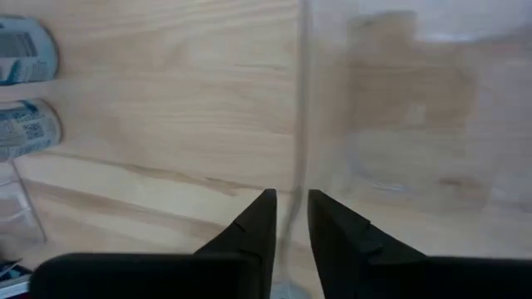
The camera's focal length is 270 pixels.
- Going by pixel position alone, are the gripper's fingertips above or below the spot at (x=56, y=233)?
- In the frame, the gripper's fingertips are above the spot at (x=56, y=233).
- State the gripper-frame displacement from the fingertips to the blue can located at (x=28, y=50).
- 208 millimeters to the left, 57 millimeters up and 140 millimeters forward to reach the blue can located at (x=28, y=50).
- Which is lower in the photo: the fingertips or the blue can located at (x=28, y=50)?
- In the photo, the fingertips appear lower than the blue can located at (x=28, y=50).
